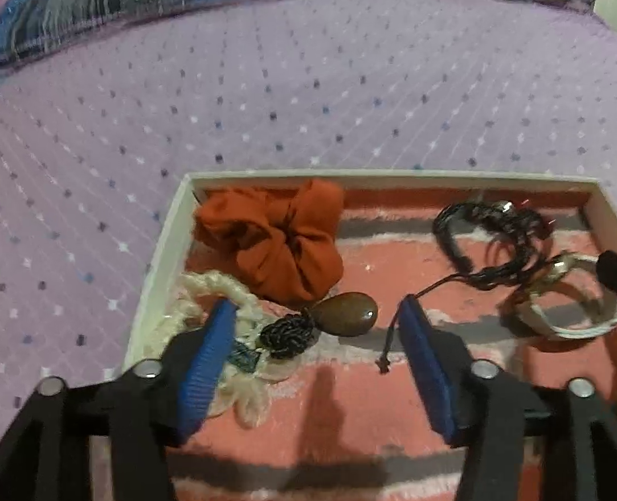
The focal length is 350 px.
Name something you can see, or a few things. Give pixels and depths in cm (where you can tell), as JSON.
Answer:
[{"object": "orange scrunchie", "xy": [280, 239], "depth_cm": 18.8}, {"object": "purple dotted bedspread", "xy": [314, 91], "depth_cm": 34.6}, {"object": "cream scrunchie", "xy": [211, 296]}, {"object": "brown stone pendant", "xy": [348, 315], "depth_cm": 19.3}, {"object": "black knotted cord", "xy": [288, 333]}, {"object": "white-rimmed box", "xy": [166, 257], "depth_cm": 19.7}]

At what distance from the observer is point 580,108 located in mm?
337

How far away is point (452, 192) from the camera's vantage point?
23.0 cm

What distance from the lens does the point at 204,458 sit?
0.512 feet

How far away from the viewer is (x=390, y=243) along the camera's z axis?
231 mm

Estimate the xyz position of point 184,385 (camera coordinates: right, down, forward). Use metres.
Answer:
(-0.029, 0.032, 0.075)

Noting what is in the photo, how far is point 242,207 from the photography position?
0.177m

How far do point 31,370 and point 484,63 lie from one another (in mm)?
603

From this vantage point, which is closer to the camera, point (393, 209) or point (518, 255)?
point (518, 255)

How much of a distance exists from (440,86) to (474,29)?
28.6 cm

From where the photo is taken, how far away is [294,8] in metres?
0.551

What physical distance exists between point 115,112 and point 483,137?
41.8 centimetres

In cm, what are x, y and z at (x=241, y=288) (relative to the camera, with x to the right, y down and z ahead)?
(-3.6, 2.1, 18.4)

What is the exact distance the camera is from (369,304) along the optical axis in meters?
0.196

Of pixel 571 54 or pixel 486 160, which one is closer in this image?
pixel 486 160

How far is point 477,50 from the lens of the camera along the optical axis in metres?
0.426

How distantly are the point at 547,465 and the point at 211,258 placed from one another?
0.702ft

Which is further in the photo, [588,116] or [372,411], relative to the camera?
[588,116]
